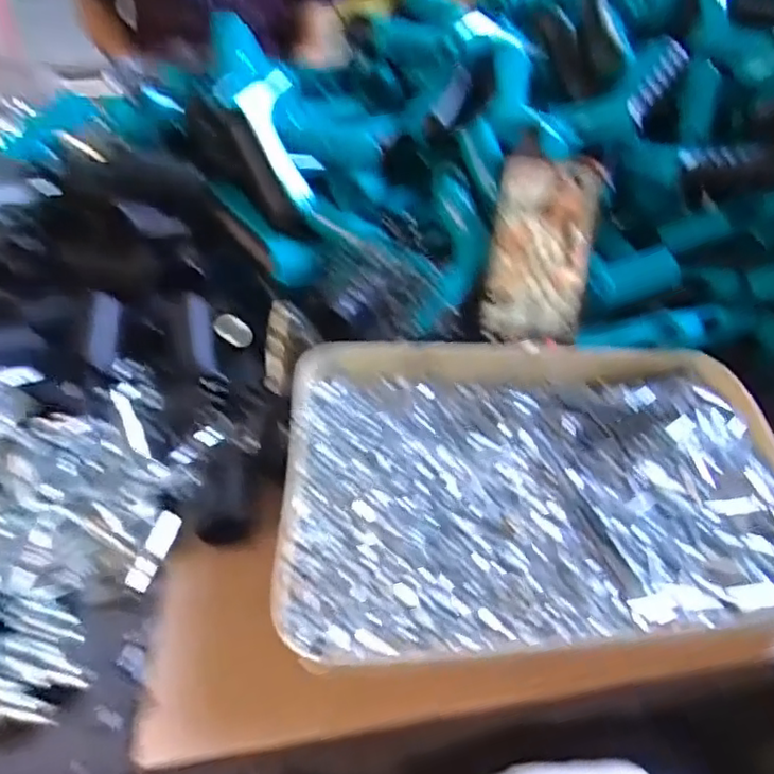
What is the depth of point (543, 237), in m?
0.53
